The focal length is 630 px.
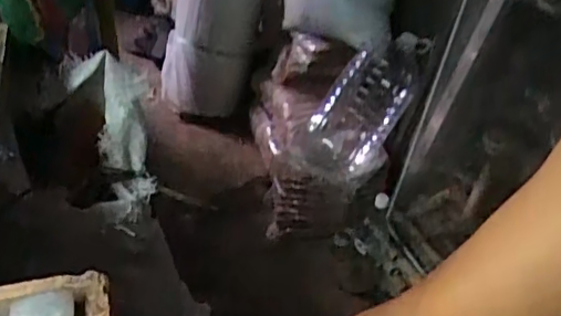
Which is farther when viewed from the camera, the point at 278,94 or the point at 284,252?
the point at 278,94

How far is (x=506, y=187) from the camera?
1.759 metres

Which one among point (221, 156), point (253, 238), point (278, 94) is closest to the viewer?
point (253, 238)

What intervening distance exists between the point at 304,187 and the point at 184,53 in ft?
2.137

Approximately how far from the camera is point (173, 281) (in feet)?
4.017

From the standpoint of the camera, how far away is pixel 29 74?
0.962m

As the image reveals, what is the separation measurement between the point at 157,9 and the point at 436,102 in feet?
5.057

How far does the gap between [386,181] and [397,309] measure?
135.2 cm

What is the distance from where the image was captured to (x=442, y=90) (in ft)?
5.264

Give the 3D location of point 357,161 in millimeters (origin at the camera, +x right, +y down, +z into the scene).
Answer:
(205, 10, 1664)

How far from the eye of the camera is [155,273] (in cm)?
115.2

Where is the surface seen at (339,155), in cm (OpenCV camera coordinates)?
(15.7, -0.7, 168.4)

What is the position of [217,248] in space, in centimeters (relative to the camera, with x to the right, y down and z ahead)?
(-15.7, 22.5, 156.4)

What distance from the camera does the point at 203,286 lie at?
60.23 inches

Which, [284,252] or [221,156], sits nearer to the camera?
[284,252]

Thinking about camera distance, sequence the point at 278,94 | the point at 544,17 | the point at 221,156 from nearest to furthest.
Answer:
1. the point at 544,17
2. the point at 278,94
3. the point at 221,156

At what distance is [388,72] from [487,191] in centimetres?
42.6

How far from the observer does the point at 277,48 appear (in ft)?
7.490

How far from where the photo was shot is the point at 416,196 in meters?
1.762

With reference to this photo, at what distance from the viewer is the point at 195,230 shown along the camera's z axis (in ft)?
5.064

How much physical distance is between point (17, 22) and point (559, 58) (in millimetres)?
1093

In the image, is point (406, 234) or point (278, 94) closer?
point (406, 234)

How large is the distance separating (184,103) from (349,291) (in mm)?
1003
